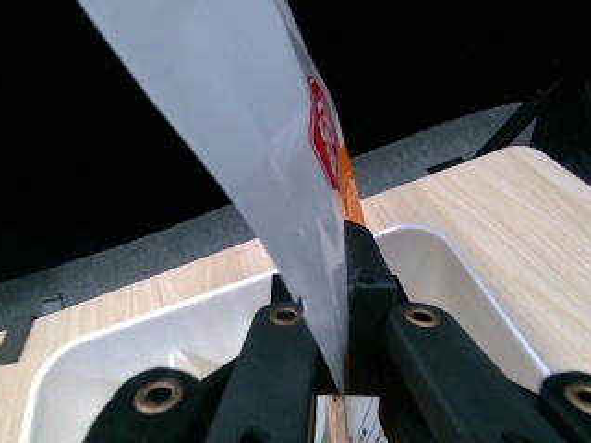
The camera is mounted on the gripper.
Who's closer to the camera, the spot at pixel (261, 355) or the spot at pixel (217, 294)?
Answer:
The spot at pixel (261, 355).
Who's closer to the camera, the spot at pixel (375, 179) or the spot at pixel (482, 322)?
Answer:
The spot at pixel (482, 322).
Who's closer to the camera, the spot at pixel (375, 165) or the spot at pixel (453, 329)?
Answer:
The spot at pixel (453, 329).
